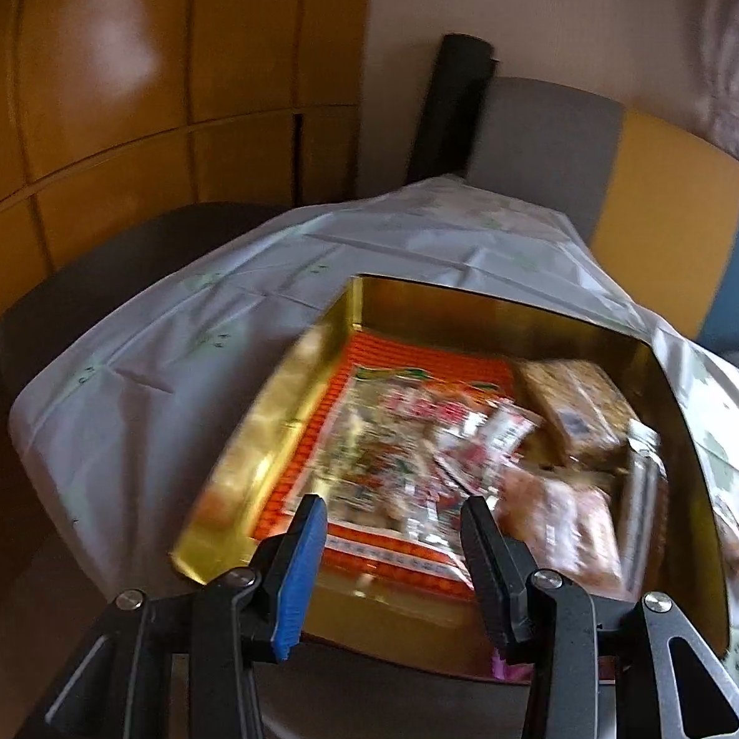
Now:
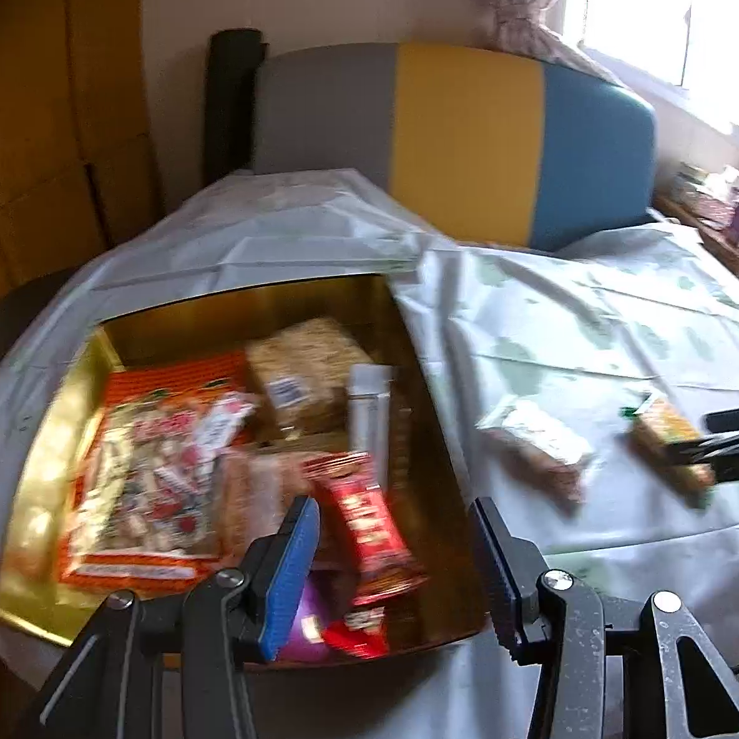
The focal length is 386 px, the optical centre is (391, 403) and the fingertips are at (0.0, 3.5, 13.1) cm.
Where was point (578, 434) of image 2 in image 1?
out of view
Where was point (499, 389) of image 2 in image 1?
[710, 478]
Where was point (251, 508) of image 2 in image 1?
[553, 527]
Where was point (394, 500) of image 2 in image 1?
[658, 553]
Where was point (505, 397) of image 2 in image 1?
[714, 488]
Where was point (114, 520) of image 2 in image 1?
[371, 493]
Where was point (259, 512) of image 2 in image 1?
[560, 533]
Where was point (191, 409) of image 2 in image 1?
[465, 404]
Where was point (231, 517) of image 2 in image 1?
[528, 529]
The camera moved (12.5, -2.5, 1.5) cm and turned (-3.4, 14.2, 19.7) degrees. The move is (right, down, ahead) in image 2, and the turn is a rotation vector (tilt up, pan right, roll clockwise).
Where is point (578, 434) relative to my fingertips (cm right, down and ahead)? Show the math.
In image 1: out of view, so can't triangulate
Depth by eye ~ 26.7 cm
Right of the camera ~ 14.2 cm
Down from the camera ~ 2.3 cm
From the fingertips = (right, down, depth) - fingertips = (14.2, 2.3, 26.7) - (0.0, 3.5, 13.1) = (14.2, -1.2, 13.6) cm
If I closed now, would that point be between the fingertips? no
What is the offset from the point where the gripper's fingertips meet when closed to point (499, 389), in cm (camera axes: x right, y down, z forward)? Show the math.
In image 1: (710, 478)
Lens distortion: too large to triangulate
Depth by eye ~ 28.9 cm
Right of the camera ~ 8.3 cm
Down from the camera ~ -1.1 cm
From the fingertips = (right, down, depth) - fingertips = (8.3, -1.1, 28.9) - (0.0, 3.5, 13.1) = (8.3, -4.6, 15.8) cm
If I closed now, would that point be between the fingertips? no
